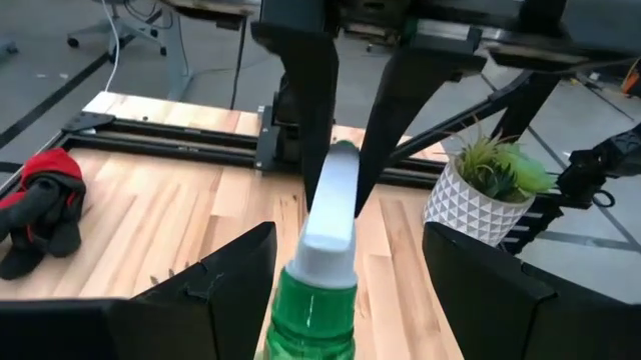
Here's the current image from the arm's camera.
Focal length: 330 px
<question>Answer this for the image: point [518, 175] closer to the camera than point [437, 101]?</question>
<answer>yep</answer>
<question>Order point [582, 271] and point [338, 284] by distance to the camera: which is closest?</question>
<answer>point [338, 284]</answer>
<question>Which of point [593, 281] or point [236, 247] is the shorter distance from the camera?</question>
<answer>point [236, 247]</answer>
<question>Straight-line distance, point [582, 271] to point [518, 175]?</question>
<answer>1798 mm</answer>
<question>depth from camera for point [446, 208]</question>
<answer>498 mm</answer>
